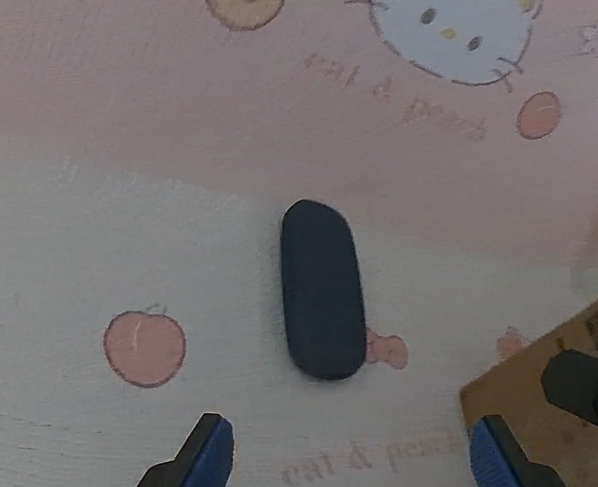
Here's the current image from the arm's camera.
[request] Which of the two, the spot at (593,47) or the spot at (200,308), is further from the camera?
[reply] The spot at (593,47) is farther.
[request] Which of the two, the spot at (177,319) or the spot at (388,365), is further from the camera?
[reply] The spot at (388,365) is farther.
[request] Which of the two, the spot at (299,352) or the spot at (371,331), is further from the camera?
[reply] The spot at (371,331) is farther.
[request] How far away from the viewer does the spot at (34,116) sit?
[reply] Roughly 12.7 in from the viewpoint.
[request] Measure how far the spot at (299,352) and the spot at (371,331) are from each other.
[reply] It's about 3.3 in.
[request] Not the pixel distance, the real one: how far is the spot at (388,365) from the spot at (200,308)?
[reply] ~6.3 in
